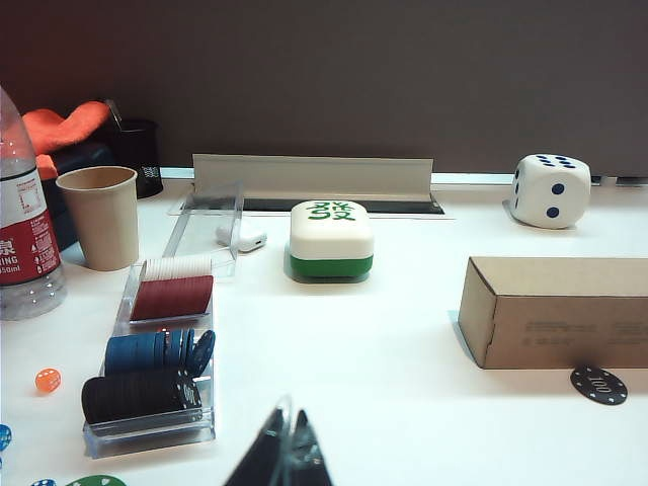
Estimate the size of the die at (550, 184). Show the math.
Actual size ≈ 10.0 cm
Opposite edges: (544, 226), (556, 155)
Size in pixels = √((556 - 544)² + (226 - 155)²) = 72 px
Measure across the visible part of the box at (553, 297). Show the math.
Actual size ≈ 8.9 cm
Opposite edges: (553, 257), (553, 368)
Size in pixels = 368 - 257 = 111 px
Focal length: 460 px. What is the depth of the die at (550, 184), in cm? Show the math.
Depth = focal length × actual size / size in pixels = 460 × 10.0 / 72 = 63.9 cm
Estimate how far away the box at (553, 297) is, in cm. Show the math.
Depth = focal length × actual size / size in pixels = 460 × 8.9 / 111 = 36.9 cm
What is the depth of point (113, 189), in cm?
44.0
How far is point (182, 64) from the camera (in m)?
0.666
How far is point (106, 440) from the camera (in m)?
0.276
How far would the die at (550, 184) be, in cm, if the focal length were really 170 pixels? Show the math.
Depth = focal length × actual size / size in pixels = 170 × 10.0 / 72 = 23.6 cm
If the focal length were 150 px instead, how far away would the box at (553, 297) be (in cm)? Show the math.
Depth = focal length × actual size / size in pixels = 150 × 8.9 / 111 = 12.0 cm
